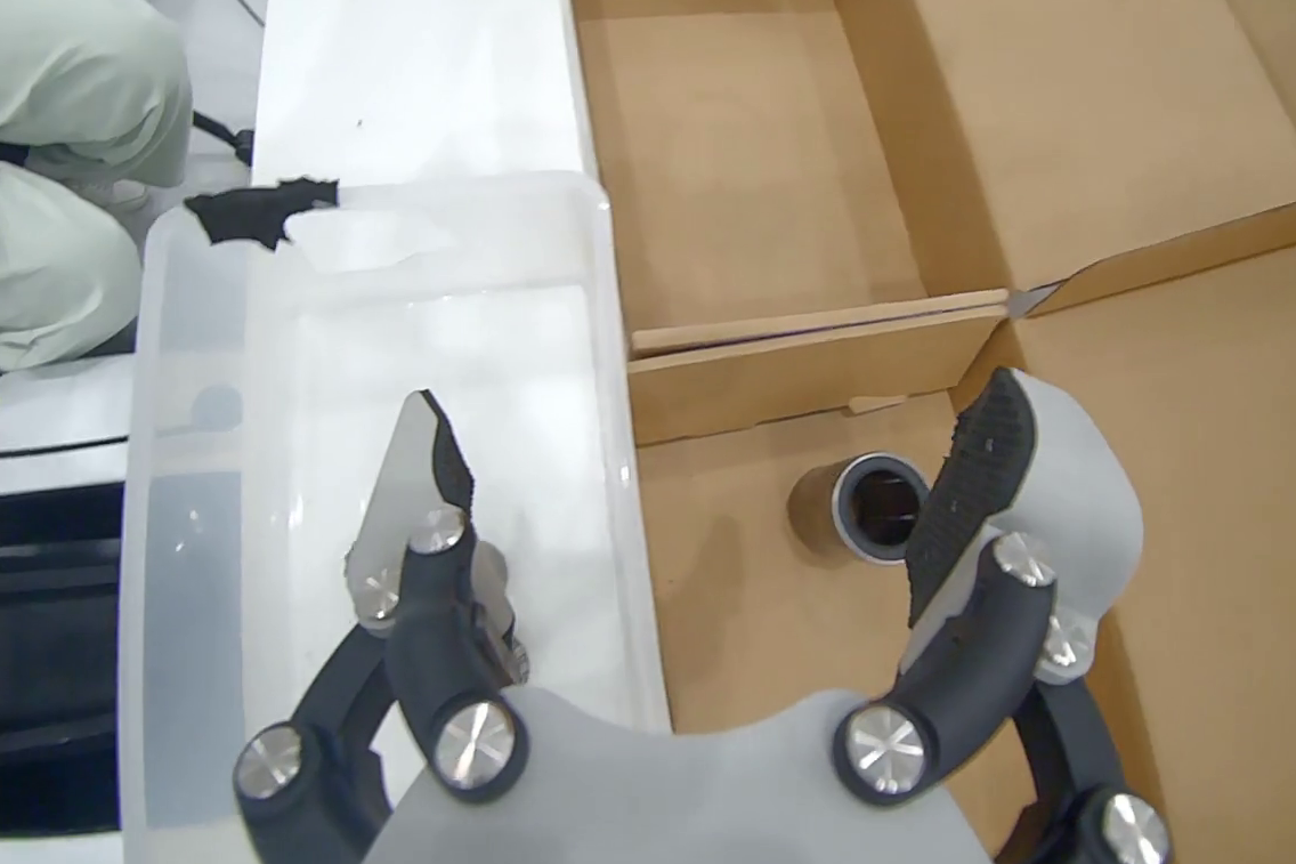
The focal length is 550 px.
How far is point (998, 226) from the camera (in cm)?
29.6
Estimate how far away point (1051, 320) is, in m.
0.274
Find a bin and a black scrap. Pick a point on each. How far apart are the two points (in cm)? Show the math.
Bin: pixel (367, 341), depth ≈ 31.3 cm
Black scrap: pixel (259, 209), depth ≈ 23.0 cm
Offset in the image plane ≈ 5.3 cm
Depth offset = 31.3 - 23.0 = 8.3 cm
Straight-line distance = √(offset in the image plane² + depth offset²) = √(5.3² + 8.3²) = 9.8 cm
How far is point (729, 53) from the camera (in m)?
0.386
